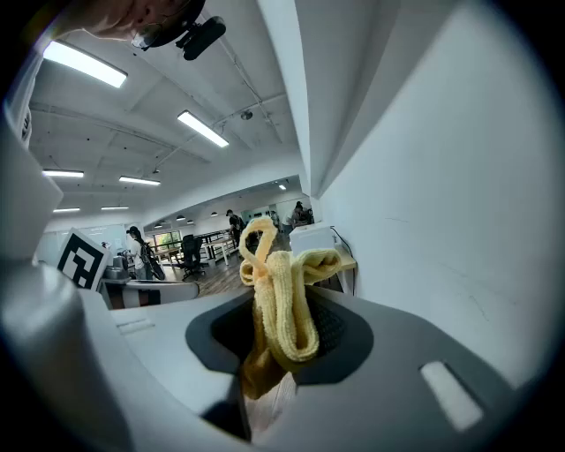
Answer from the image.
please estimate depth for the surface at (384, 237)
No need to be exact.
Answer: I'd estimate 43 centimeters.
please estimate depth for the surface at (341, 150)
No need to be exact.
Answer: I'd estimate 68 centimeters.
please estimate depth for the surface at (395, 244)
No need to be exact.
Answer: I'd estimate 35 centimeters.
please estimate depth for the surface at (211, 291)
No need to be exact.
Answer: I'd estimate 227 centimeters.
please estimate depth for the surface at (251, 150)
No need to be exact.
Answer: I'd estimate 358 centimeters.
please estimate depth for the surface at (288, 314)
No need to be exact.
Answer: I'd estimate 6 centimeters.
